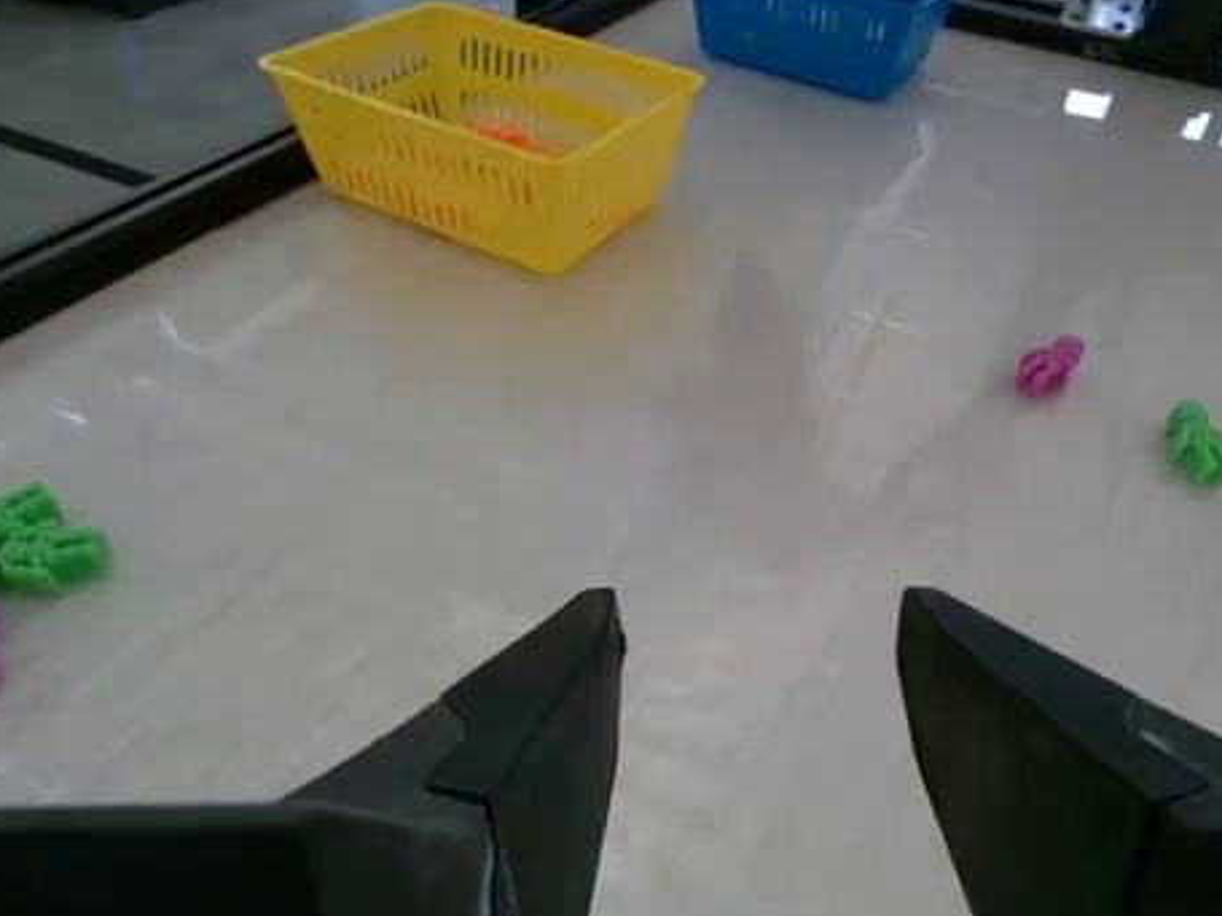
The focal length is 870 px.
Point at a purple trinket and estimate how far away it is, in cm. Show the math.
Position in the image: (1048, 366)
Edges: (1016, 385), (1084, 351)
Size in the image = sqrt((1084 - 1016)^2 + (385 - 351)^2) = 76 px
Real size: about 3.0 cm
Distance from the camera = focal length * real size / size in the image = 870 * 3.0 / 76 = 34.3 cm
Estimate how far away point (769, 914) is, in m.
0.20
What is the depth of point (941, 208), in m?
0.46
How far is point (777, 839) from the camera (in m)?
0.21
